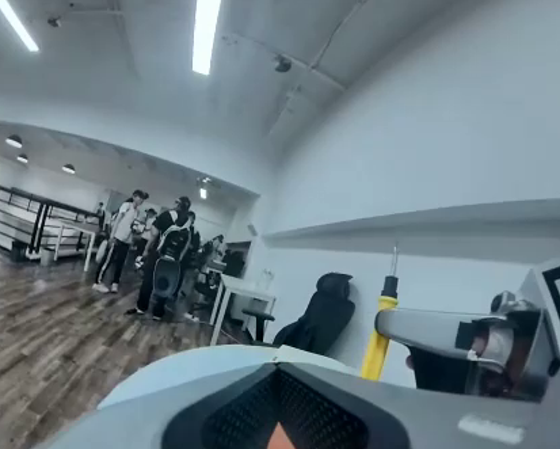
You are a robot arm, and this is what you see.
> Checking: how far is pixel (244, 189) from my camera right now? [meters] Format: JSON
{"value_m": 3.34}
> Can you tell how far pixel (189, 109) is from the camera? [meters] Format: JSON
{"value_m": 3.08}
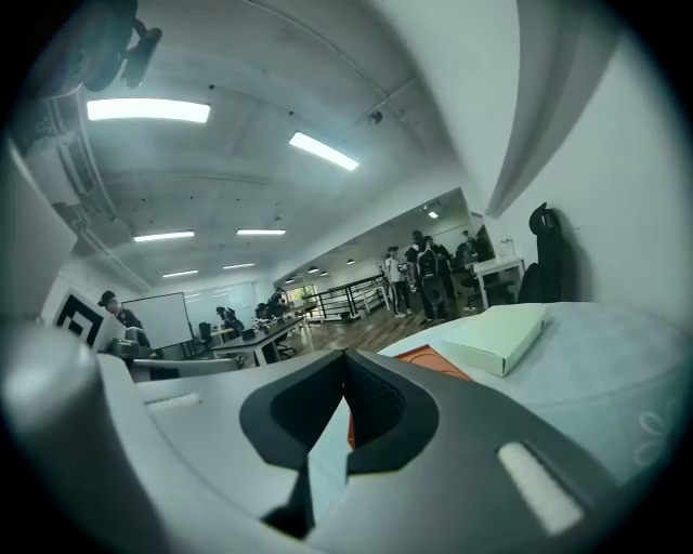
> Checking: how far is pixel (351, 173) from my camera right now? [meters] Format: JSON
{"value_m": 3.11}
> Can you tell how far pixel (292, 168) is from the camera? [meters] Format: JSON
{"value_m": 2.65}
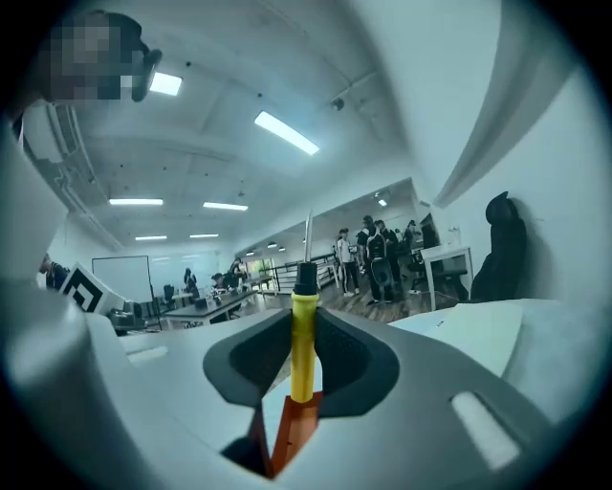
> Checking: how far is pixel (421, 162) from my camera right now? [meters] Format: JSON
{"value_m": 1.73}
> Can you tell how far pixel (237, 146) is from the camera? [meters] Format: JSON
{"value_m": 2.35}
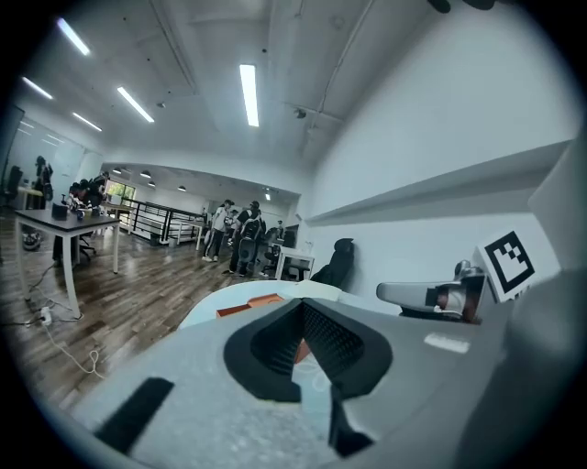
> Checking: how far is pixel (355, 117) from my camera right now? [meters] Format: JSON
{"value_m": 1.45}
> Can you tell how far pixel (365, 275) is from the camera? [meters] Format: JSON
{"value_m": 1.08}
